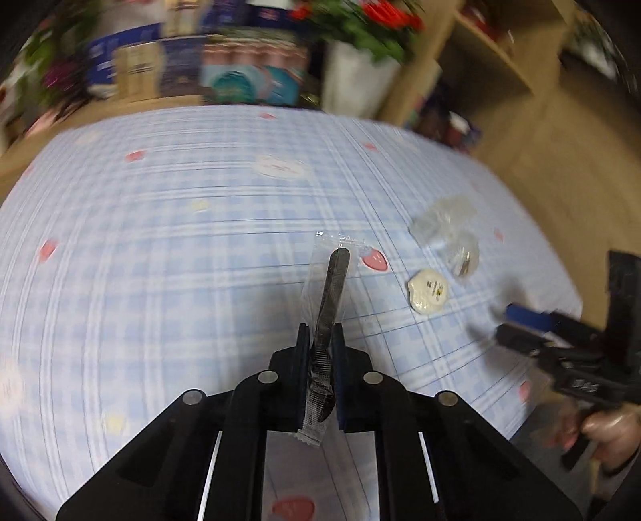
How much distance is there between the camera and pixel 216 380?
12.6 cm

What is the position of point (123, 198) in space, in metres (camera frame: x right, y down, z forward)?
(-0.195, -0.068, 0.182)

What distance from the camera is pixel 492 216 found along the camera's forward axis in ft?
1.255

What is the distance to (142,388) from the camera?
107 mm

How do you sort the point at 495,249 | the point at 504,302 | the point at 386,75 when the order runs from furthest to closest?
the point at 386,75 → the point at 495,249 → the point at 504,302

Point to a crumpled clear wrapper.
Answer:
[462,255]

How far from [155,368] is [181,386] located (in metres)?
0.020

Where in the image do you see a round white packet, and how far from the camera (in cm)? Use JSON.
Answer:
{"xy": [427, 296], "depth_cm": 19.2}

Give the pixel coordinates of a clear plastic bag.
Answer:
(443,214)

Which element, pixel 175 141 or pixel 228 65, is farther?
pixel 228 65

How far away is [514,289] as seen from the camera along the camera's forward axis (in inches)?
10.50

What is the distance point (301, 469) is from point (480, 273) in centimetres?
28.1

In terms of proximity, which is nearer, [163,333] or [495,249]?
[163,333]

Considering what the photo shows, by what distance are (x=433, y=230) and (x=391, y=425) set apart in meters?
0.223

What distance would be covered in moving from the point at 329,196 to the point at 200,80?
376 millimetres

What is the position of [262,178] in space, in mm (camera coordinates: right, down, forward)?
(-60, -93, 246)

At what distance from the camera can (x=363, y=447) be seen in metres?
0.122

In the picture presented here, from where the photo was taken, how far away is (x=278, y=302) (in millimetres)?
169

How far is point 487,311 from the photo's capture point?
22.3cm

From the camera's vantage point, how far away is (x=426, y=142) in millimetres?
518
